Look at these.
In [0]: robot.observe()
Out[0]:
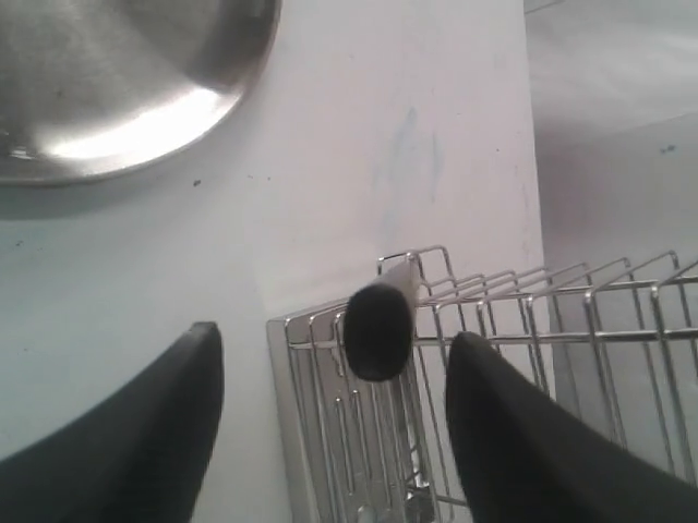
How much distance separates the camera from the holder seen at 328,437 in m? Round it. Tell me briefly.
The holder seen at 328,437 sits about 0.27 metres away.
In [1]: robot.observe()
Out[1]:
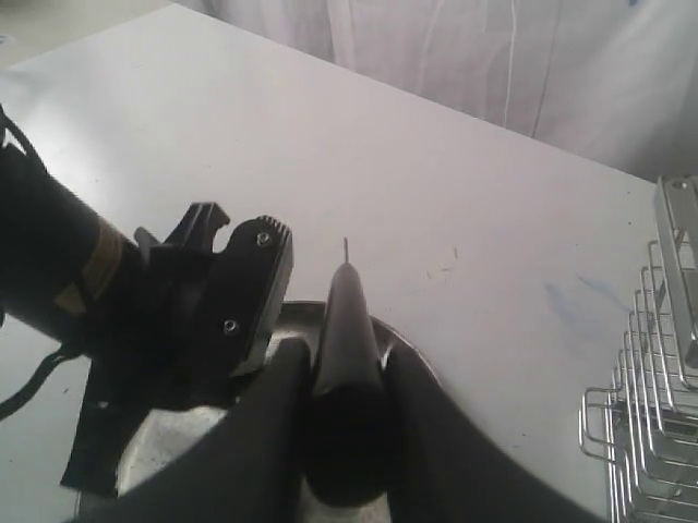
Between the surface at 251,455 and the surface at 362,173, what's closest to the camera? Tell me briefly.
The surface at 251,455 is nearer.
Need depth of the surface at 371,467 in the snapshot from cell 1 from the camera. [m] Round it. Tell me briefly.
The camera is 0.10 metres from the surface at 371,467 in the snapshot from cell 1.
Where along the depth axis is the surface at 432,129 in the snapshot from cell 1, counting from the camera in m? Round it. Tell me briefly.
About 0.68 metres.
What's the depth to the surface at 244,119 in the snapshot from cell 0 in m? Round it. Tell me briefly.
About 0.29 metres from the camera.
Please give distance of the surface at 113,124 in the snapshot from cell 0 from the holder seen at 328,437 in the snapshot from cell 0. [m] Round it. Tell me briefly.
Looks like 0.18 metres.
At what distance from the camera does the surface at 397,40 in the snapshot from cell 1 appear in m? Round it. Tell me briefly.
It's 0.81 metres away.
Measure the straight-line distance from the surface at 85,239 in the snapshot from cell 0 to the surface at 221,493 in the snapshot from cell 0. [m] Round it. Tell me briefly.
Estimated: 0.12 metres.
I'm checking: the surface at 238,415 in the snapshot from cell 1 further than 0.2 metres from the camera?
No.
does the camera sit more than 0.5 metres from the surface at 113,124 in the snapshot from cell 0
No.
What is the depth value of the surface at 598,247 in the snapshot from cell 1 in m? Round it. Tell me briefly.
Somewhere near 0.50 metres.
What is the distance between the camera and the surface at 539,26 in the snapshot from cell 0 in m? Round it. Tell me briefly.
That's 0.60 metres.
